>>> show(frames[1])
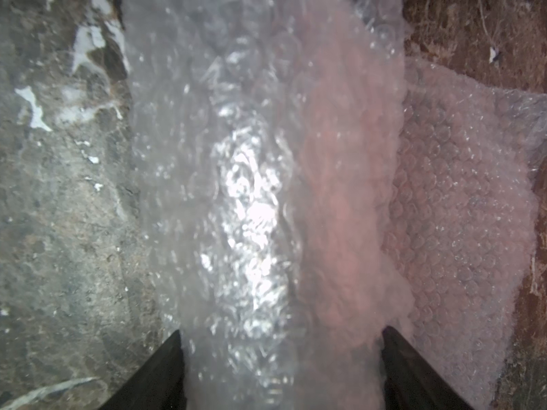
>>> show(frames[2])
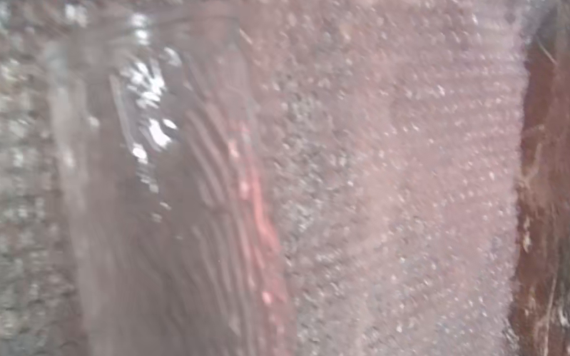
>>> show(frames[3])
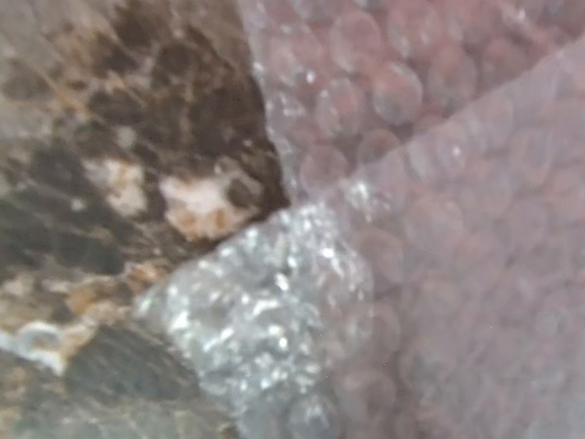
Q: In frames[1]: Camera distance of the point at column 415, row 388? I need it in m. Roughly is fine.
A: 0.06 m
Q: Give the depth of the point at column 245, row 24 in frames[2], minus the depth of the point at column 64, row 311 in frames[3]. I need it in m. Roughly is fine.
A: 0.14 m
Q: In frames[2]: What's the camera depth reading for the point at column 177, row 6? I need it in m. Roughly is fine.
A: 0.21 m
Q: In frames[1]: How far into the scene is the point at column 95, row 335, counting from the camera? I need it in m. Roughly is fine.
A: 0.12 m
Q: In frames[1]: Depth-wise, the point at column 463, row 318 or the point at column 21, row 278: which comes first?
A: The point at column 21, row 278
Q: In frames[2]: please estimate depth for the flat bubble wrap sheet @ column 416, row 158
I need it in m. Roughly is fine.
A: 0.35 m
